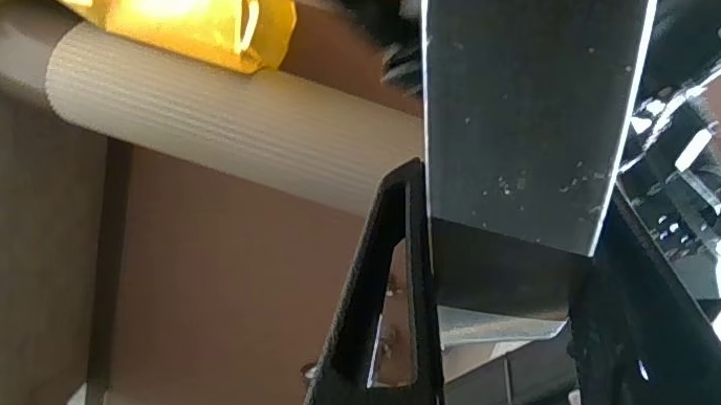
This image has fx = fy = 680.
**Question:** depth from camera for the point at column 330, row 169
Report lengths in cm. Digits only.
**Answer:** 76.4

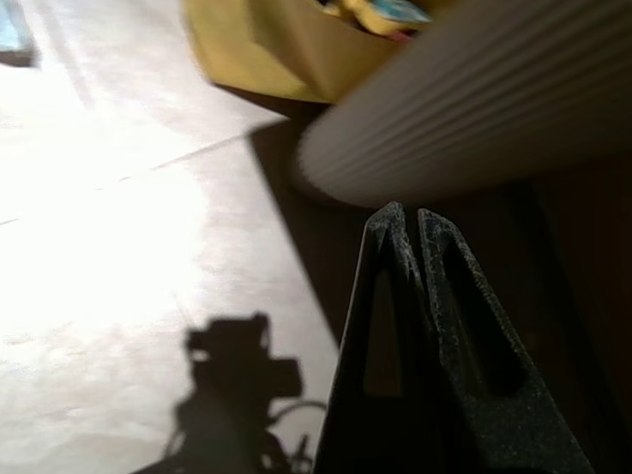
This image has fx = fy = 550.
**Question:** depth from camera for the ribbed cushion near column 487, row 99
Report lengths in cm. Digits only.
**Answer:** 37.8

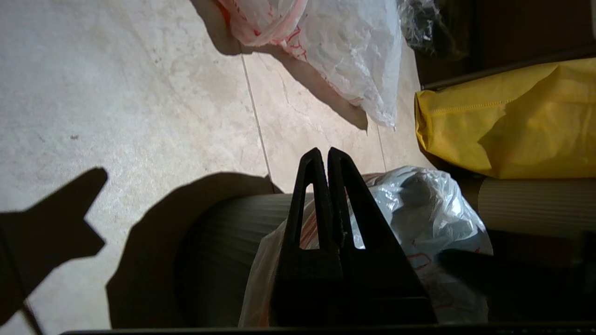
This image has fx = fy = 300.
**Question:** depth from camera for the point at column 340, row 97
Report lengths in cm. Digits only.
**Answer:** 55.9

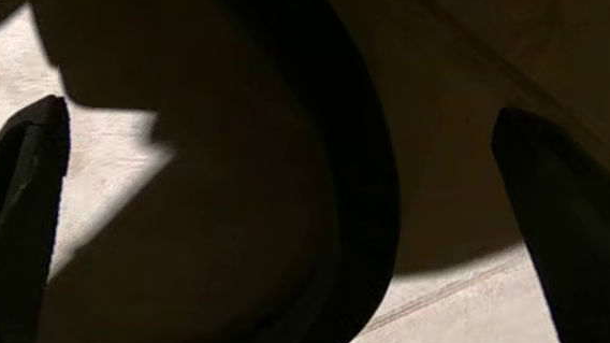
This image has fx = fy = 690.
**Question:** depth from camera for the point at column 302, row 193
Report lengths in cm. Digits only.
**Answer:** 17.5

